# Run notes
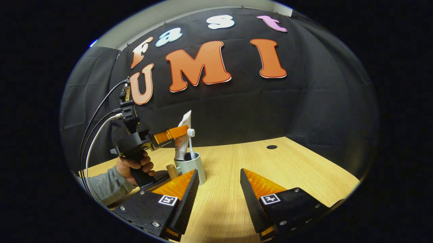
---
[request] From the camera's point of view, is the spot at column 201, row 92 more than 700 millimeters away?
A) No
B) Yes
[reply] A
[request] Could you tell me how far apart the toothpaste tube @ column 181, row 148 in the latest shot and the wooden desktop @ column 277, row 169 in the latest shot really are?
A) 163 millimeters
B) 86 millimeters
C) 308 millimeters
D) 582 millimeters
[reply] C
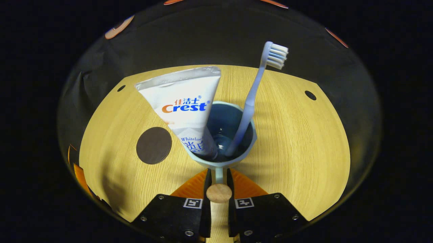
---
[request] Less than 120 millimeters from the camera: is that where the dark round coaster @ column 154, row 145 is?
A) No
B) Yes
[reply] A
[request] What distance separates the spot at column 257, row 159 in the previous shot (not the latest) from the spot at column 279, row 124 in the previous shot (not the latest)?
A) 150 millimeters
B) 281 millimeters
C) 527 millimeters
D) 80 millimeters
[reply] B
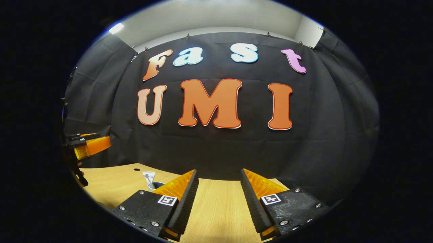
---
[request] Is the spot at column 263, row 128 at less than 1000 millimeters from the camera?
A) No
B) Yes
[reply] B
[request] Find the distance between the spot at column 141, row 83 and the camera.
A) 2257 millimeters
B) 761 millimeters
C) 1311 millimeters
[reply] B
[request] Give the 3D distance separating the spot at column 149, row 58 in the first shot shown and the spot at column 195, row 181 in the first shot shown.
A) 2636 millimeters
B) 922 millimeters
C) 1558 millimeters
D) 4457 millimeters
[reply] B
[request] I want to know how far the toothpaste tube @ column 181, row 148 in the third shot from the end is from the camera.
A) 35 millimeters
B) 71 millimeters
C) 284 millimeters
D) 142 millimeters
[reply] C
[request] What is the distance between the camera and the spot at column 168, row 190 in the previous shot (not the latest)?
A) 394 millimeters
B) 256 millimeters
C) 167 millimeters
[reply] C
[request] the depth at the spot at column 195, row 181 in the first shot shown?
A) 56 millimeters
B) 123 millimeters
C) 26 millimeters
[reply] B
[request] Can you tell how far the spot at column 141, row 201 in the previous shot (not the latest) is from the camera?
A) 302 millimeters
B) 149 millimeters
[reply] B
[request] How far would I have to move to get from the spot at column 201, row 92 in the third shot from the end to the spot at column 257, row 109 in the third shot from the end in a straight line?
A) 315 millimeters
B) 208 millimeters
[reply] A
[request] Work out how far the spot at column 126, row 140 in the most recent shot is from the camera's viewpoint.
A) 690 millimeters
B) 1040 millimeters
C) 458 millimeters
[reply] A
